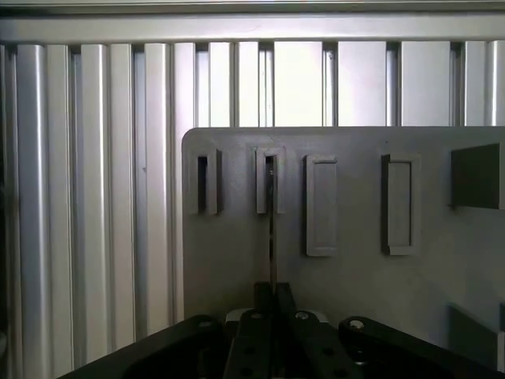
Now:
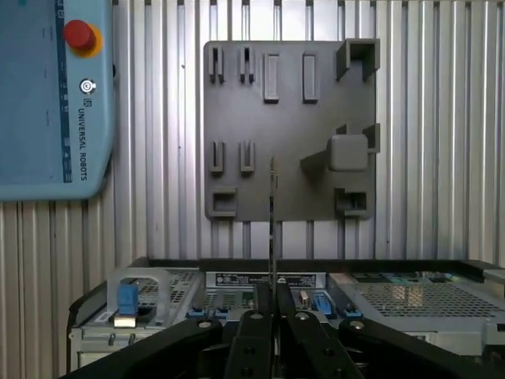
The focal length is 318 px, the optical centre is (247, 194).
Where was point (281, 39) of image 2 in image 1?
[338, 116]
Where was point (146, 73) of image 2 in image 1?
[74, 188]
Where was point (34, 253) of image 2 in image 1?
out of view
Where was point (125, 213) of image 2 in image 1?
out of view
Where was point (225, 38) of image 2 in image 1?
[225, 118]
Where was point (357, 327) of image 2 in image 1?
on the gripper
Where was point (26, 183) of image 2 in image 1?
out of view
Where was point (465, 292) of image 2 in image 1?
out of view
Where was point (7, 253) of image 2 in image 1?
out of view
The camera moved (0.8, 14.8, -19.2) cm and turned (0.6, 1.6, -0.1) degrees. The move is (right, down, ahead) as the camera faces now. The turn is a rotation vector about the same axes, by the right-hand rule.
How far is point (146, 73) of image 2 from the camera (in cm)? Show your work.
In image 1: (74, 188)
Lens distortion: small
With the camera's turn undone = (74, 188) rotated by (-0.6, -1.6, 0.1) degrees = (62, 191)
Shift in y = 191 - 73 = 118 px
Pixels from centre = 191 - 194 = -3 px
Depth = (focal length × move down - pixels from centre × move ahead) / shift = (318 × 14.8 - (-3) × (-19.2)) / 118 = (4706.4 - 57.6) / 118 = 4648.8 / 118 = 39.4 cm
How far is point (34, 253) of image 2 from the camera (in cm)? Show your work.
In image 1: out of view, so can't triangulate
Depth ≈ 38.7 cm
